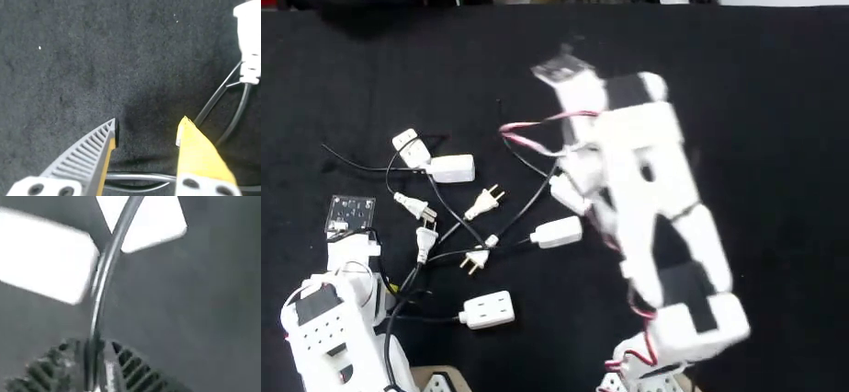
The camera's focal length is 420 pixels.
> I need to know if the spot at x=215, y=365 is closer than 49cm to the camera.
yes
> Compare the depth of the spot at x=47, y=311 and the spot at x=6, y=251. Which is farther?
I'd go with the spot at x=47, y=311.
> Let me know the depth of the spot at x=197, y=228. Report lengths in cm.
19.8cm or so.
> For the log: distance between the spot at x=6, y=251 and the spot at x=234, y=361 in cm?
Around 13.5cm, point to point.
